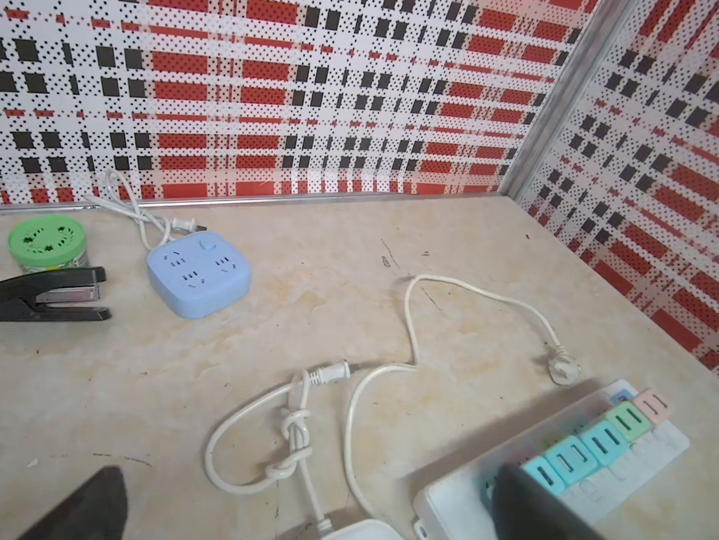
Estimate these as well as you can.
Sweeping your gaze from the left side of the picture, which of the teal plug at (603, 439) or the long white power strip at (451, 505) would you notice earlier?
Options: the teal plug | the long white power strip
Answer: the long white power strip
In a left-right flipped copy of this image, is the gripper to the left or right of the teal plug?
Options: right | left
Answer: right
